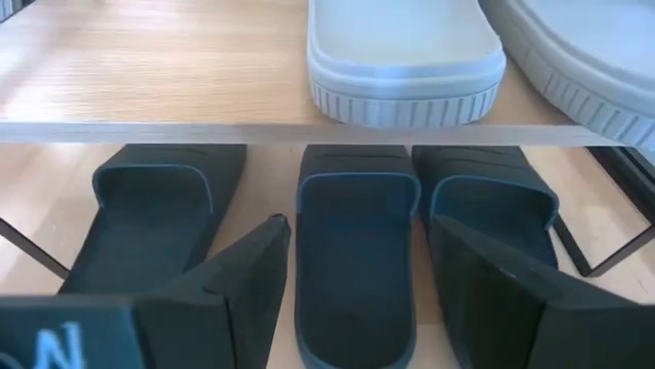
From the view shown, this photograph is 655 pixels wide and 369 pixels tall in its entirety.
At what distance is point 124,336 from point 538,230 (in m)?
0.281

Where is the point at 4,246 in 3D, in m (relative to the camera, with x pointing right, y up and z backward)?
(-0.259, -0.049, -0.263)

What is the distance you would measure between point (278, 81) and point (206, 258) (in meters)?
0.162

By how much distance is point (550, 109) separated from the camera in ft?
0.489

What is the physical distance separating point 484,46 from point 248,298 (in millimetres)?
128

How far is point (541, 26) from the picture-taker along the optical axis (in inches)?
6.13

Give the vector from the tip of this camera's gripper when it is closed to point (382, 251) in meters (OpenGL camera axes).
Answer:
(0.028, -0.029, -0.131)

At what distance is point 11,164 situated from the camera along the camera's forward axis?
0.323 metres

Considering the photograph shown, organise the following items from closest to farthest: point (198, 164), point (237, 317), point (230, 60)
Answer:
point (237, 317) → point (230, 60) → point (198, 164)

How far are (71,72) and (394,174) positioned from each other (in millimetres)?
201

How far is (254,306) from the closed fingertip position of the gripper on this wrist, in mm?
47

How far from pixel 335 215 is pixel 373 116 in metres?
0.137

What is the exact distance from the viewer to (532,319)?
0.060 metres

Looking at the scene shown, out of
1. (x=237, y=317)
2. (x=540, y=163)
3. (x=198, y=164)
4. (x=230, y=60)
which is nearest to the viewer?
(x=237, y=317)

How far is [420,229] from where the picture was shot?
0.919ft

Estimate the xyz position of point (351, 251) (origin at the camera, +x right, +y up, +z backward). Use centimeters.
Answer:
(1.6, -4.8, -24.0)

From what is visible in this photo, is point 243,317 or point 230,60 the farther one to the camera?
point 230,60

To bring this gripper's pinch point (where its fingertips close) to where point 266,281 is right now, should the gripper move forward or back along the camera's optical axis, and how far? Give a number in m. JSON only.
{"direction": "back", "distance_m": 0.029}

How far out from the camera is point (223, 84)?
0.161 meters

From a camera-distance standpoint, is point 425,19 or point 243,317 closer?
point 243,317

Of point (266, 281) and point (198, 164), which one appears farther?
point (198, 164)

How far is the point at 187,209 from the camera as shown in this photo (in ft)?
0.867

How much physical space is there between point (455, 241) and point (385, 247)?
0.159 meters

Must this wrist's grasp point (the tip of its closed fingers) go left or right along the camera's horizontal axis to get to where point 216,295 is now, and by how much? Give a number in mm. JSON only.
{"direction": "left", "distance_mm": 30}

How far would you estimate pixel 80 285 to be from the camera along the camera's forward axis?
0.224 metres

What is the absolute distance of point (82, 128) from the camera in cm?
14.4

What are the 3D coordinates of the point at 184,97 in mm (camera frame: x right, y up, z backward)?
(-67, 41, -154)
